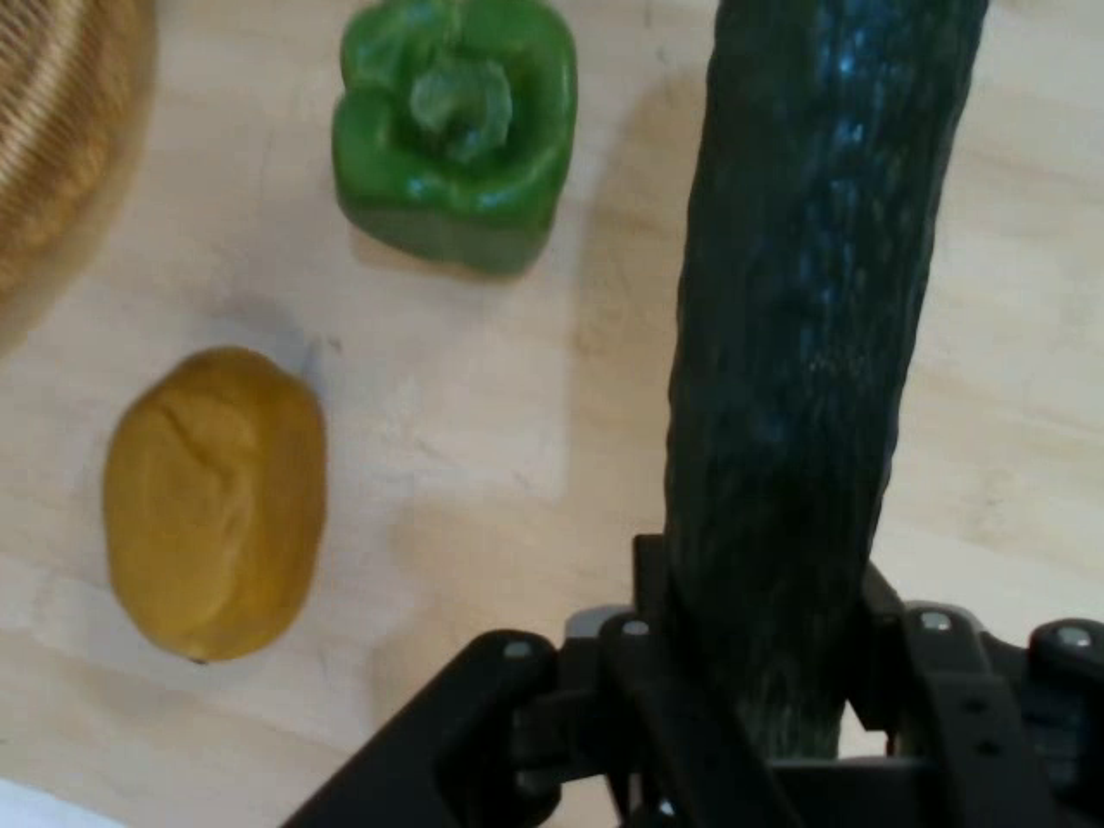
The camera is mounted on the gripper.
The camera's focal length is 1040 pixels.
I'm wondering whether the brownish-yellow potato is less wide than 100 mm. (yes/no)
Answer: yes
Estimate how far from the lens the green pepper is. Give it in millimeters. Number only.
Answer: 279
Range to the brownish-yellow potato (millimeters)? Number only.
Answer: 290
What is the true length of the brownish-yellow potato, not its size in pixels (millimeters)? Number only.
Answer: 92
